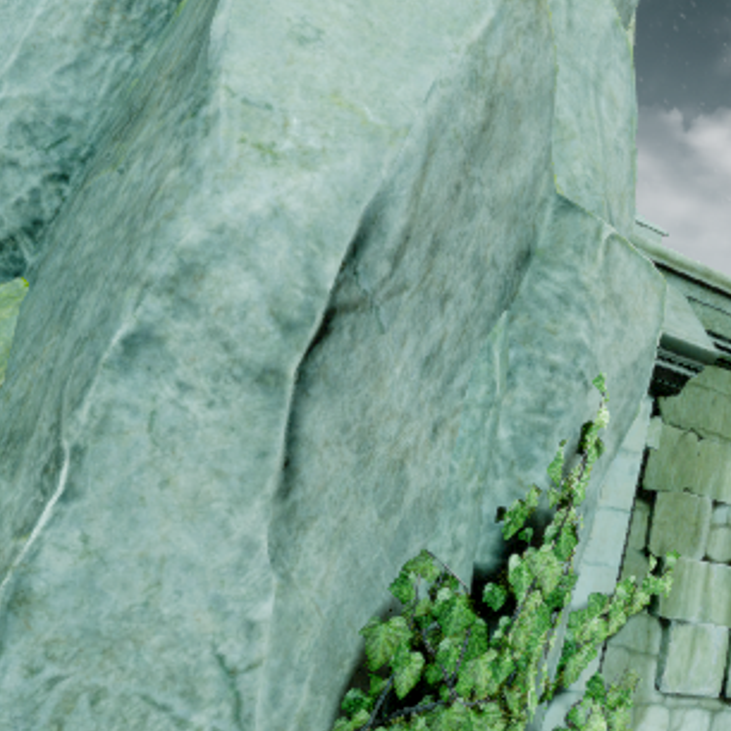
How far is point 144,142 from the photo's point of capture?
3042 mm

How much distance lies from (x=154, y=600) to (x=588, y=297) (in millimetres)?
2383

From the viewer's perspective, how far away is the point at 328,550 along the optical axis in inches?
116

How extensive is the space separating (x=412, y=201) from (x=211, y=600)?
4.97 ft

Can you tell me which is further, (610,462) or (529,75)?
(610,462)

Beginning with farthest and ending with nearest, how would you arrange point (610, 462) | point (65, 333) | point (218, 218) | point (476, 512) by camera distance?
point (610, 462) → point (476, 512) → point (65, 333) → point (218, 218)

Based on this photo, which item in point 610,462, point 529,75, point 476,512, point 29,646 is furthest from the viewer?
point 610,462

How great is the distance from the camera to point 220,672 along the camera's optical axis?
2751 millimetres

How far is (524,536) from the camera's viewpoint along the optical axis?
3.65 metres

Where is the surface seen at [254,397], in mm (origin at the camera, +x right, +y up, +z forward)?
(-332, -94, 2602)

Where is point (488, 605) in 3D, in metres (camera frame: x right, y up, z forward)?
(0.57, -1.06, 3.44)

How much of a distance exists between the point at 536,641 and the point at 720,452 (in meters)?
4.09

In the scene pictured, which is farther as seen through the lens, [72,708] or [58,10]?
[58,10]

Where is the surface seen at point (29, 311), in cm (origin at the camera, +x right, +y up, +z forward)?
(-134, 24, 347)

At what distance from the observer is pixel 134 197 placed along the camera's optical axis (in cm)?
285

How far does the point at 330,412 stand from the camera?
110 inches

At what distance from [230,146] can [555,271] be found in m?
1.90

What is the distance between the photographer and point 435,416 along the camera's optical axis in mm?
3410

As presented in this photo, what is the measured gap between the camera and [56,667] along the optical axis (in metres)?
2.72

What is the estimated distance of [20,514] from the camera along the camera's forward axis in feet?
9.13

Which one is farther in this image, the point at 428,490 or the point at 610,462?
the point at 610,462

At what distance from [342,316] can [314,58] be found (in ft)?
3.05

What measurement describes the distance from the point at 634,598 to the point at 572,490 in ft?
8.95
